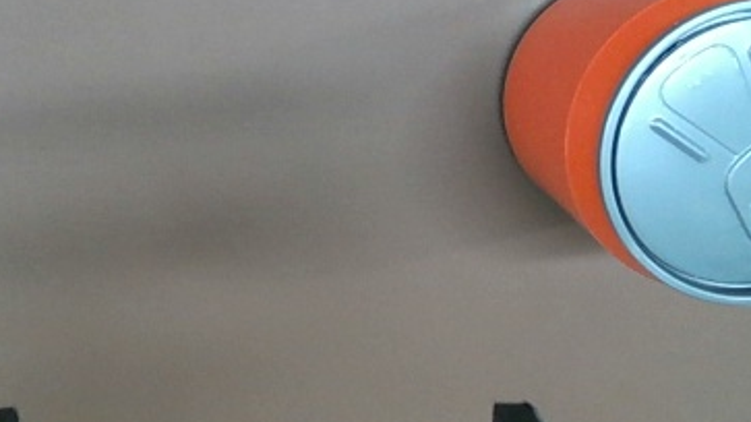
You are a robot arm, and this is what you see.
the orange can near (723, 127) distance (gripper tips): 34.0 centimetres
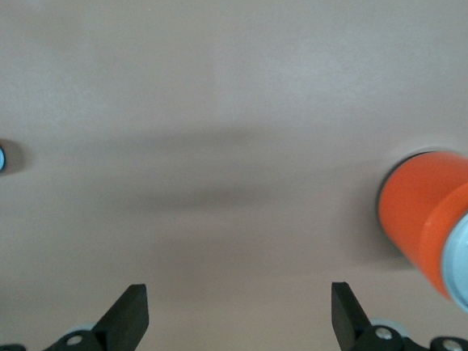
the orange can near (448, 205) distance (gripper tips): 30.6 centimetres
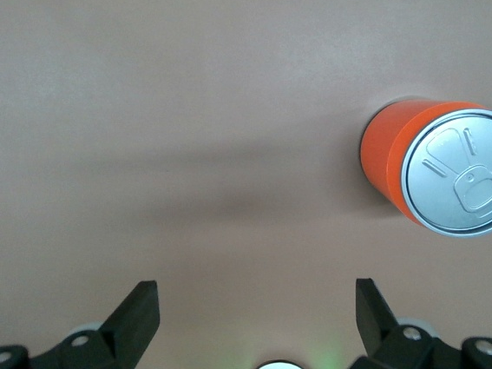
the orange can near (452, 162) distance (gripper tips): 34.0 centimetres
